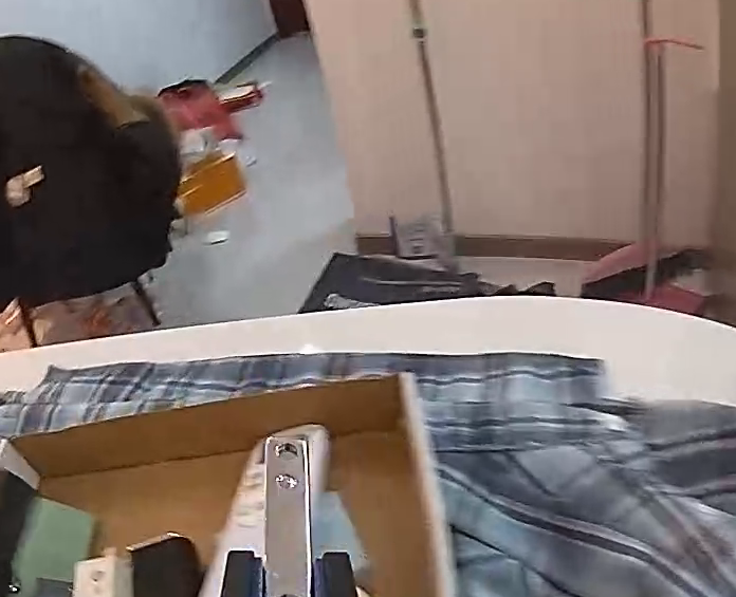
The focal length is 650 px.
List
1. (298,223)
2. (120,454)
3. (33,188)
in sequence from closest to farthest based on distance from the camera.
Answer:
(120,454)
(33,188)
(298,223)

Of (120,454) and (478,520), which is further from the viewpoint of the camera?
(120,454)

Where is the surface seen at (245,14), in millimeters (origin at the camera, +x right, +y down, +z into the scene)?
(-701, -1814, 3777)

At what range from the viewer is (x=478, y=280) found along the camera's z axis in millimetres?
1608

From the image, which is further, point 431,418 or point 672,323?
point 672,323

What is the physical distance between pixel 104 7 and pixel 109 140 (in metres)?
1.643

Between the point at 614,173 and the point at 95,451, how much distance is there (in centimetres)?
140.8

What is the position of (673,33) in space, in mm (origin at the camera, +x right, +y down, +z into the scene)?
(678, -599, 1235)

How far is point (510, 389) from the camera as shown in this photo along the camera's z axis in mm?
355

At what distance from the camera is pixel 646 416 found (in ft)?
1.036

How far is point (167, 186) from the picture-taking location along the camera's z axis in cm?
141.0

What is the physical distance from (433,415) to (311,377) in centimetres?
8.7

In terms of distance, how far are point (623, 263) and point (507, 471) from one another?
117.5 centimetres

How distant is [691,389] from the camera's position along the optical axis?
0.344 m

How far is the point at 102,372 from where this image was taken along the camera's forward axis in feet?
1.405

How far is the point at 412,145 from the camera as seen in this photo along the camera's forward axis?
1.565 m

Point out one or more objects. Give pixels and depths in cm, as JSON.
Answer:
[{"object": "flat metal strip", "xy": [286, 534], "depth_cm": 12.1}]

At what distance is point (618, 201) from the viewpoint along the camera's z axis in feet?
4.928
